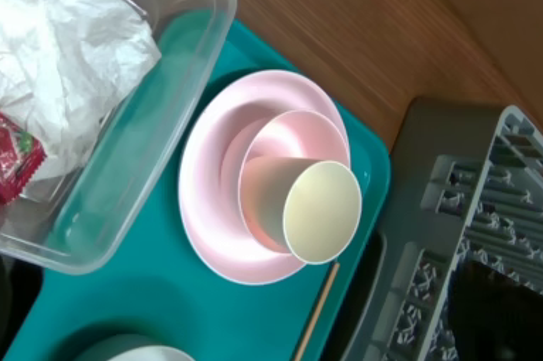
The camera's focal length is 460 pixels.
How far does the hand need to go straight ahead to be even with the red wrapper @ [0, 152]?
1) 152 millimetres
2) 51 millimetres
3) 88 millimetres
1) 152 millimetres
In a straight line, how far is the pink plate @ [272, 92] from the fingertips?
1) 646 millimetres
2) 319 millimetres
2) 319 millimetres
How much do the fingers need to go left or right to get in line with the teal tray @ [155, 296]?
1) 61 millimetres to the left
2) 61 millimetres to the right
1) 61 millimetres to the left
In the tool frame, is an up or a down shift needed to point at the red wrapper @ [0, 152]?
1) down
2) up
1) down
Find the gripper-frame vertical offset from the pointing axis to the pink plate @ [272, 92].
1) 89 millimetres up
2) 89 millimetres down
2) 89 millimetres down
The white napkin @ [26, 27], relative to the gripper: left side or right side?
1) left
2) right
1) left
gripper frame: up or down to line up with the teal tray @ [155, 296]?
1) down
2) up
1) down
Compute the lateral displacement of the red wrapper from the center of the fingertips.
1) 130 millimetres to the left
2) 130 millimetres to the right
1) 130 millimetres to the left
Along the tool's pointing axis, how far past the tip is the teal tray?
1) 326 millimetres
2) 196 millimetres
2) 196 millimetres
